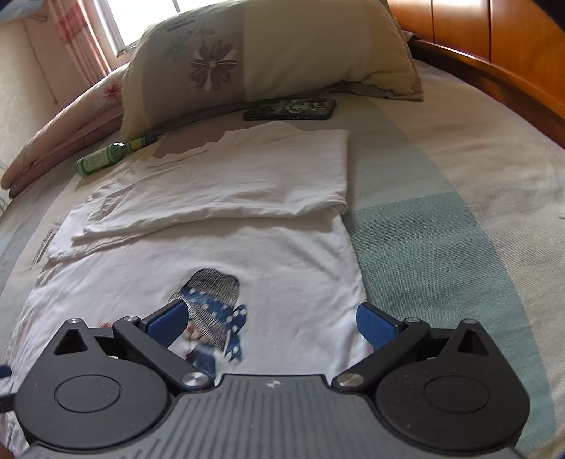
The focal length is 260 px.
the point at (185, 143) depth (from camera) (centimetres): 43.1
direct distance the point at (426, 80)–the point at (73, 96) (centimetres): 284.2
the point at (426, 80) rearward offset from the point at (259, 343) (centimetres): 24.2
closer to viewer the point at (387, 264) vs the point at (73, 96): point at (387, 264)
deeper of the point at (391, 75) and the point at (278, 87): point at (278, 87)
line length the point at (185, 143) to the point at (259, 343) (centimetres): 39.3
